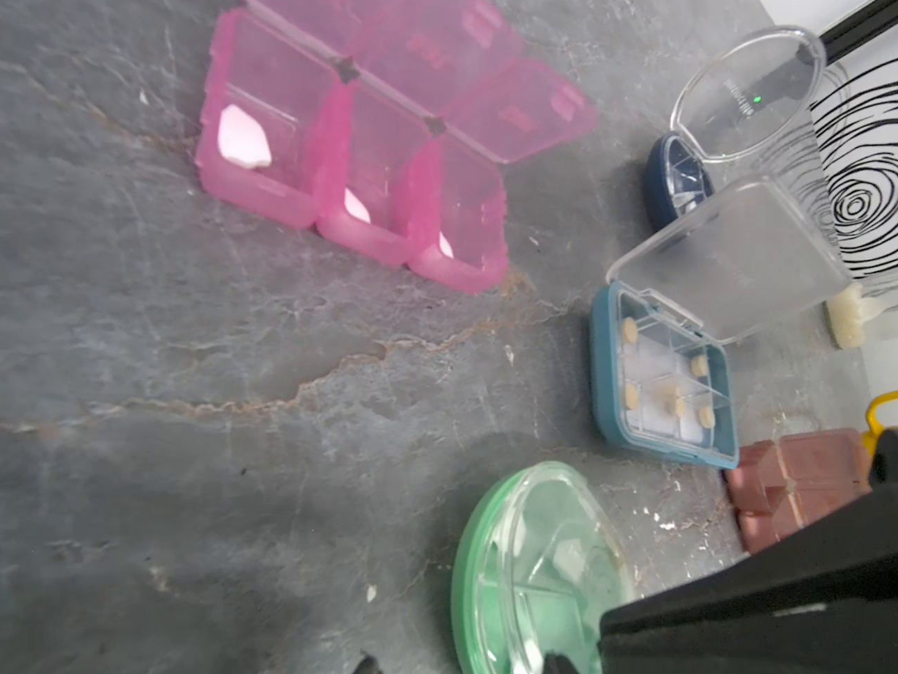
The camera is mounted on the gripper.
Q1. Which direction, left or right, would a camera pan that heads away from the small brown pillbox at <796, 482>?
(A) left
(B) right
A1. (A)

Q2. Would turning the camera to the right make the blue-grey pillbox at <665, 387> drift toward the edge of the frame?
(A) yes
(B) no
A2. (B)

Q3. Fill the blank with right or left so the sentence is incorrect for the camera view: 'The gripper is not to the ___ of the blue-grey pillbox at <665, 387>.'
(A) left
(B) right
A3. (A)

